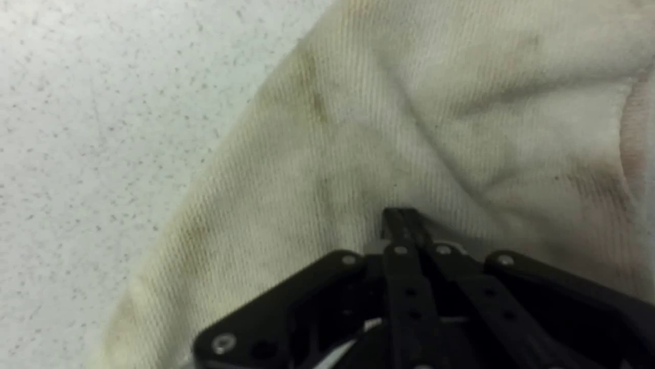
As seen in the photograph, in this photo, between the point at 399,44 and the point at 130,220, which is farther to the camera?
the point at 130,220

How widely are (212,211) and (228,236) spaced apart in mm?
13

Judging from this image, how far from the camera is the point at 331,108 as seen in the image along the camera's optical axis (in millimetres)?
156

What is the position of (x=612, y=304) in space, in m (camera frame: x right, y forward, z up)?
(0.074, 0.098, -0.031)

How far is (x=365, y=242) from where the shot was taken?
0.534 ft

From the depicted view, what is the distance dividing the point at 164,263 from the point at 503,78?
16.0 centimetres

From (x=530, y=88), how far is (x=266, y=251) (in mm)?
128

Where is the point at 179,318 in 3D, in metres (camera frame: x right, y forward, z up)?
(-0.066, 0.166, -0.059)

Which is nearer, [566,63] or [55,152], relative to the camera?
[566,63]

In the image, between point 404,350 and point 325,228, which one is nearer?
point 404,350

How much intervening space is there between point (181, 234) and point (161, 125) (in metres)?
0.05

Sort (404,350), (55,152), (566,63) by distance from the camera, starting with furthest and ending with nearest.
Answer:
(55,152) > (566,63) > (404,350)

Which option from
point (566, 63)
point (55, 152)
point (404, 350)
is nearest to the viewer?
point (404, 350)

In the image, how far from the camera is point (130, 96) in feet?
0.54

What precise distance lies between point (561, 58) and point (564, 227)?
6.9 centimetres

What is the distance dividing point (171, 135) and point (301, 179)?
0.204ft

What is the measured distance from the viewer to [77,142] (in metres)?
0.17

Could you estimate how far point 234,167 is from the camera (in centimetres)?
15.7

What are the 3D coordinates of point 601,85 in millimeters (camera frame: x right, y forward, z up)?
(111, 153, 41)

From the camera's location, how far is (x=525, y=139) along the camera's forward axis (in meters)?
0.15

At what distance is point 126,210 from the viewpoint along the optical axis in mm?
175

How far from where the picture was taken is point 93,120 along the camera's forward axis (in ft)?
0.54

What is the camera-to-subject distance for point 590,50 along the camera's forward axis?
0.483 feet
